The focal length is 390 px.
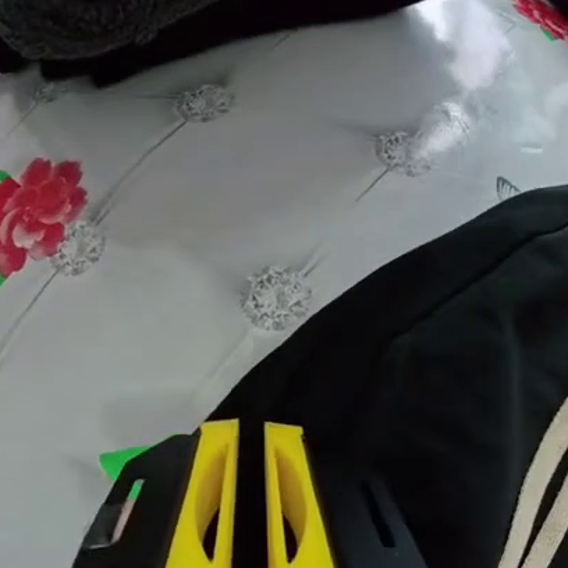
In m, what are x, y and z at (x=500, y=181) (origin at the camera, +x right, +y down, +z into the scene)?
(0.147, -0.080, 0.256)

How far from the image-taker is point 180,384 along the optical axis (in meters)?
0.20

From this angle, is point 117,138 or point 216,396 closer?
point 216,396

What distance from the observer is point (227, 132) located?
10.16 inches

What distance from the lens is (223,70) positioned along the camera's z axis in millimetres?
279

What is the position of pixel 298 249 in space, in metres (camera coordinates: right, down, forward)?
(0.008, -0.020, 0.230)

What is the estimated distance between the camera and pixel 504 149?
266mm

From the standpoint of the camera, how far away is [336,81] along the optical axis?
0.28m

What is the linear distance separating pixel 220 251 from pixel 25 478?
0.591 feet

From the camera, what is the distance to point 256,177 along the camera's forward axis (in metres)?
0.25

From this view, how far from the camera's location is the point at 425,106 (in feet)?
0.90

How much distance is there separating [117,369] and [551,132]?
365 mm

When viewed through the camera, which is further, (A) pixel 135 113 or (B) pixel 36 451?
(A) pixel 135 113

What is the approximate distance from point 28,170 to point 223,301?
0.18 meters

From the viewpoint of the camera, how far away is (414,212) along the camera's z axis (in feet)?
0.79

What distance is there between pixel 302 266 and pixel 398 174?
0.298 ft

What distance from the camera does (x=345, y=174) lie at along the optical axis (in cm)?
24.9

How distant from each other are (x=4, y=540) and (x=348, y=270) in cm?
27.1

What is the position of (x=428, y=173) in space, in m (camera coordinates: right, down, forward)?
(0.092, -0.076, 0.252)

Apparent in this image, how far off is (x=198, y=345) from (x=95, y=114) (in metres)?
0.19

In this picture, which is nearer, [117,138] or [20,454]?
[20,454]
